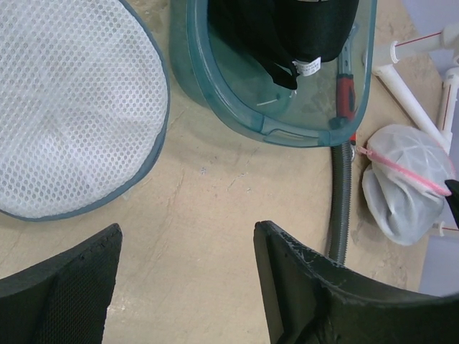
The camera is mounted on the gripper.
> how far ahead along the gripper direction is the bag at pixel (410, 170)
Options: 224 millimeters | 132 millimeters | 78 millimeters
224 millimeters
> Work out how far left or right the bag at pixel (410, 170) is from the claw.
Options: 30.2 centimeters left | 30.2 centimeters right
30.2 centimeters right
